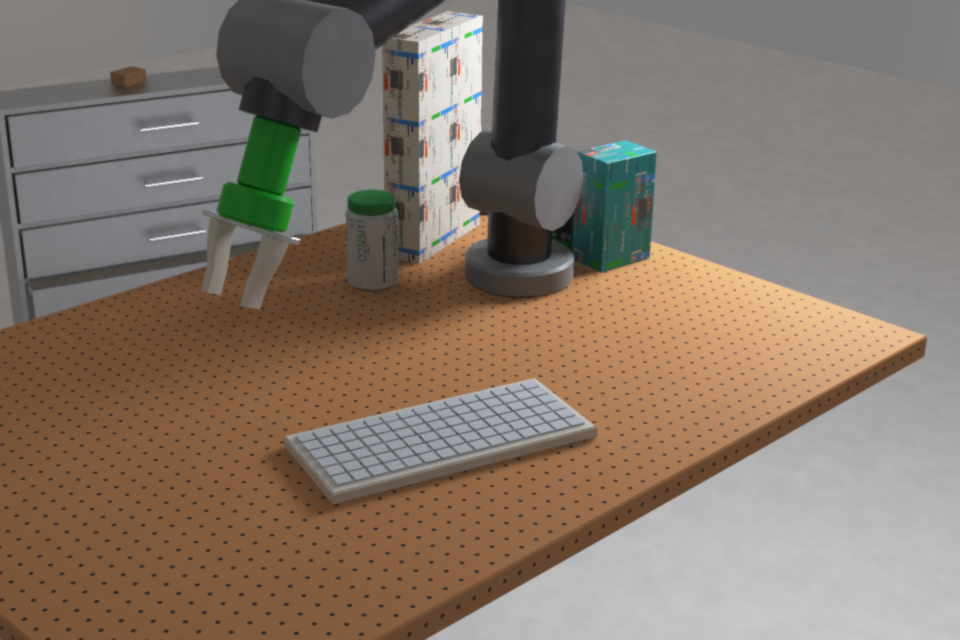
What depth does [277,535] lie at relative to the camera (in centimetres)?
138.8

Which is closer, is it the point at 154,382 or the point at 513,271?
the point at 154,382

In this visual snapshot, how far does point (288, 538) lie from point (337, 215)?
3.566 metres

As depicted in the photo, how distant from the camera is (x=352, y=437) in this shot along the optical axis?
1.527 metres

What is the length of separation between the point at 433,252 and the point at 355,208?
7.54 inches

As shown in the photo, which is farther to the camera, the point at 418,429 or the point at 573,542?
the point at 418,429

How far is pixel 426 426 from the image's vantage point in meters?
1.551

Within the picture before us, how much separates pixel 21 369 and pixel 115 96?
1.983 m

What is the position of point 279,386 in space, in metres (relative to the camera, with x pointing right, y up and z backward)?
(-0.225, -0.075, -1.668)

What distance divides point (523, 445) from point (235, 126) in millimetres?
2365

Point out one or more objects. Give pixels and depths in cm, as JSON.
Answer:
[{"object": "box", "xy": [431, 128], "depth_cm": 195.6}, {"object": "keyboard", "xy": [436, 439], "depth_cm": 152.7}]

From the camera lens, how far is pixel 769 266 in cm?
453.6

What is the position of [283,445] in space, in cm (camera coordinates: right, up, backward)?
(-20.4, -13.0, -154.5)

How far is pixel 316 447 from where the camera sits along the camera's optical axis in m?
1.507

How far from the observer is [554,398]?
63.48 inches

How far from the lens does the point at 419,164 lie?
1.946 meters

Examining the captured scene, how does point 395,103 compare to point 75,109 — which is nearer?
point 395,103

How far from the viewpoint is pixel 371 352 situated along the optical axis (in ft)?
5.746
